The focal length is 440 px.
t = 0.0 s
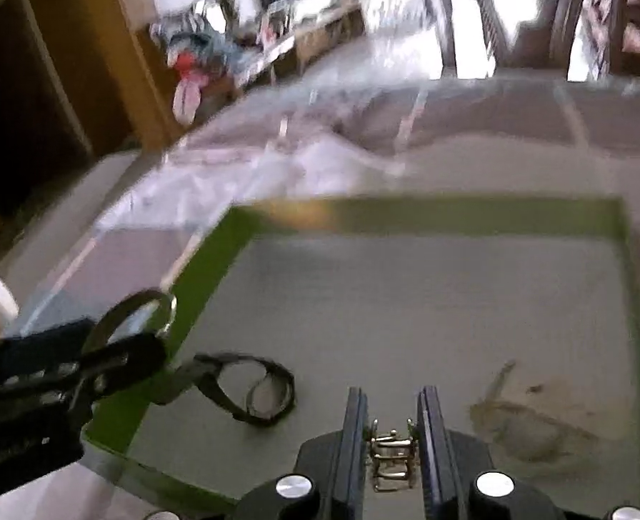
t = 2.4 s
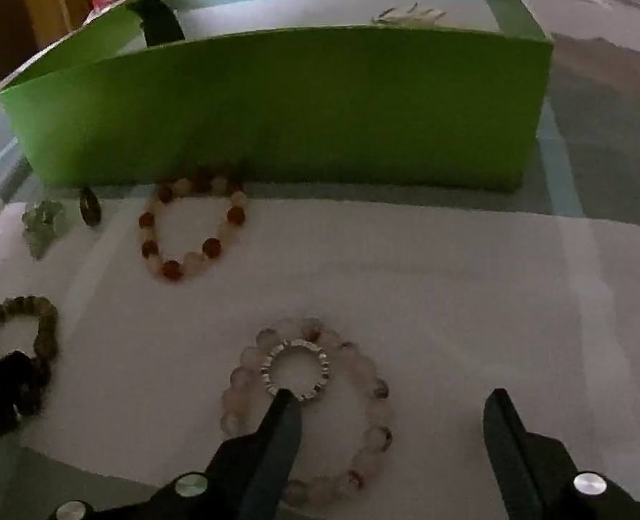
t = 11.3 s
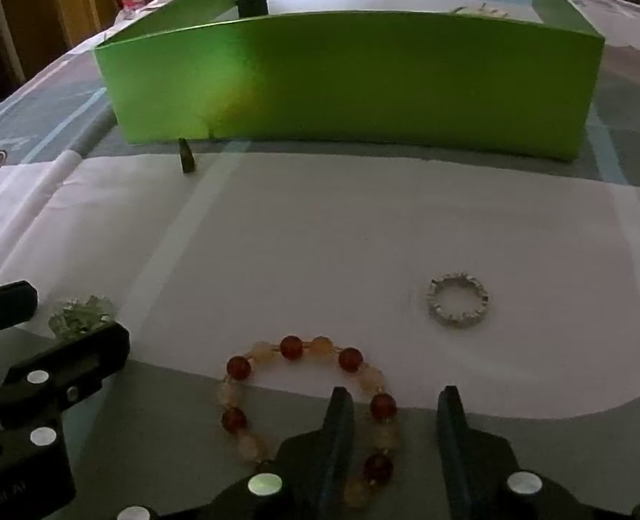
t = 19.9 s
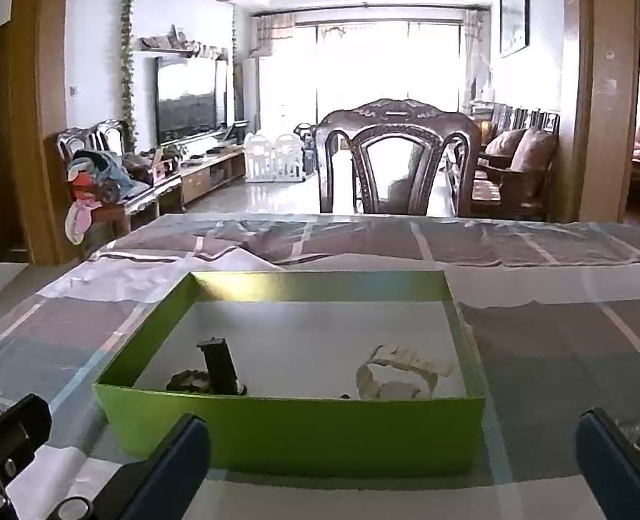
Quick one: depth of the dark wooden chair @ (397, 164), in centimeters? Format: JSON {"value_cm": 114.6}
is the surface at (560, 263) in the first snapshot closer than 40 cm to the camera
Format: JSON {"value": true}
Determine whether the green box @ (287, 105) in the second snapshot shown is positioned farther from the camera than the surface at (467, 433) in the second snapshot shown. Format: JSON {"value": true}
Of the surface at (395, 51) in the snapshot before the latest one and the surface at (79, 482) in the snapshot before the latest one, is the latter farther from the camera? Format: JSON {"value": false}
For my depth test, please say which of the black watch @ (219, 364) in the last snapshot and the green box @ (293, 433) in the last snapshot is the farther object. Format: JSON {"value": "black watch"}
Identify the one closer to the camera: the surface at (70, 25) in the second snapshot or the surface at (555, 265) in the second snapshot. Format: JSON {"value": "surface at (555, 265) in the second snapshot"}
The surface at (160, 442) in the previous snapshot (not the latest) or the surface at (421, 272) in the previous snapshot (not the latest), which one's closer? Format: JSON {"value": "surface at (160, 442) in the previous snapshot (not the latest)"}
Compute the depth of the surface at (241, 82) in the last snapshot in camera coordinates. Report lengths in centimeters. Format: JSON {"value_cm": 553.2}
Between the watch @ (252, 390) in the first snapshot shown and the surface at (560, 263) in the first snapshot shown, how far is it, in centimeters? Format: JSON {"value_cm": 21.0}
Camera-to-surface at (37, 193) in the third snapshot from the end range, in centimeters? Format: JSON {"value_cm": 23.8}
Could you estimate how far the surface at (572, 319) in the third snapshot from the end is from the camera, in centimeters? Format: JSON {"value_cm": 13.5}
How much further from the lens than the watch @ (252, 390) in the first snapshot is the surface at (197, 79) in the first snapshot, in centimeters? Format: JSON {"value_cm": 254.5}
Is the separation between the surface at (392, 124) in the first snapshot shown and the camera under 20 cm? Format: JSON {"value": false}
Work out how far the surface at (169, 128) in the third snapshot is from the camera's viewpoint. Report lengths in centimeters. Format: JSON {"value_cm": 24.9}
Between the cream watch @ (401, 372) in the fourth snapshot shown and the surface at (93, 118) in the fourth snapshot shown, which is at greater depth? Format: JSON {"value": "surface at (93, 118) in the fourth snapshot shown"}
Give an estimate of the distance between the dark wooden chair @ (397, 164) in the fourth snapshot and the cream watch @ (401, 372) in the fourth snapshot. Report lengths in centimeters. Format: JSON {"value_cm": 91.2}
